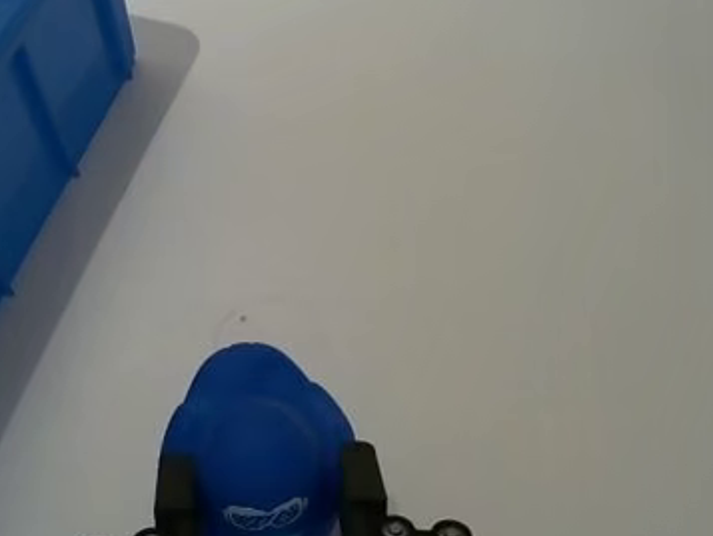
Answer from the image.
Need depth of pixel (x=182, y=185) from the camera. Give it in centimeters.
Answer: Around 24.8 centimeters
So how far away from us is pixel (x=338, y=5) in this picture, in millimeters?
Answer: Around 300 millimeters
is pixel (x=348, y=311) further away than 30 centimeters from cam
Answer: No
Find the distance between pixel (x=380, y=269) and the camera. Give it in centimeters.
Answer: Around 23.2 centimeters
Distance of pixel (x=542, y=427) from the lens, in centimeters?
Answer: Around 20.7 centimeters
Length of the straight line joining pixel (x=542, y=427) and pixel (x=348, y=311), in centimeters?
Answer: Around 5.9 centimeters
